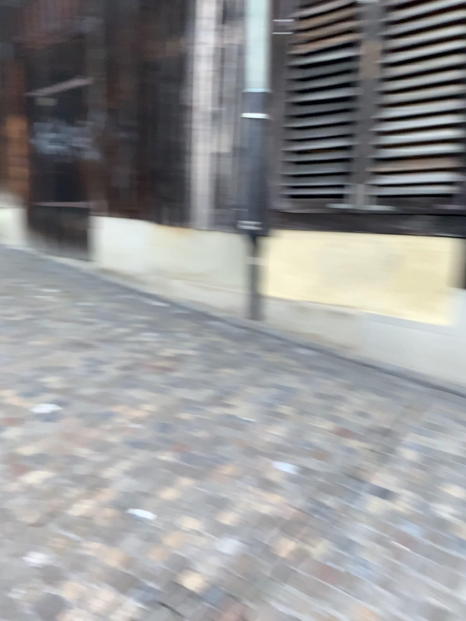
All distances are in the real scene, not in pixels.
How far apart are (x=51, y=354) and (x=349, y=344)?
2240 millimetres

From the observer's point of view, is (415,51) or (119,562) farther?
(415,51)

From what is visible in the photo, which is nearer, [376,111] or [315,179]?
[376,111]

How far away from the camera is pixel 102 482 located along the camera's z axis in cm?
224

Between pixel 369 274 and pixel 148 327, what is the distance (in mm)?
1846

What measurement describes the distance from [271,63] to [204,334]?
7.57 ft

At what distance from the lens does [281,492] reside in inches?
89.7

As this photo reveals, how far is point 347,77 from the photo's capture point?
156 inches

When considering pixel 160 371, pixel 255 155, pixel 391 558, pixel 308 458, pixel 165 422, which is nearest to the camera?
pixel 391 558

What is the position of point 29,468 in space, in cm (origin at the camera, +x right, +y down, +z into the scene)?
(-89, 72, 228)

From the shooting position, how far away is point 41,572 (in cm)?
174

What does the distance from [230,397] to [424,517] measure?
1337 millimetres

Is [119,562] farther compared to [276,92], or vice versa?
[276,92]

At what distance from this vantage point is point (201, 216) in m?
4.98

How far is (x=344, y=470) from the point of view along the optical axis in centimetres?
248

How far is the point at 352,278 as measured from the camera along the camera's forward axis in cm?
409

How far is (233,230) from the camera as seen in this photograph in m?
4.78

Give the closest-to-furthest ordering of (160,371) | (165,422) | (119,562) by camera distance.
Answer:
(119,562), (165,422), (160,371)

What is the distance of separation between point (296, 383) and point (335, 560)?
1638mm

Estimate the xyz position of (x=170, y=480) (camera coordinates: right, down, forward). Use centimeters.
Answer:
(-27, 78, 230)

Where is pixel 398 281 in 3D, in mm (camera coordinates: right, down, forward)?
(1218, -164, 3832)

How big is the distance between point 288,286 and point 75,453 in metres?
2.55

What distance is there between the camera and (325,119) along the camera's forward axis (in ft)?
13.3
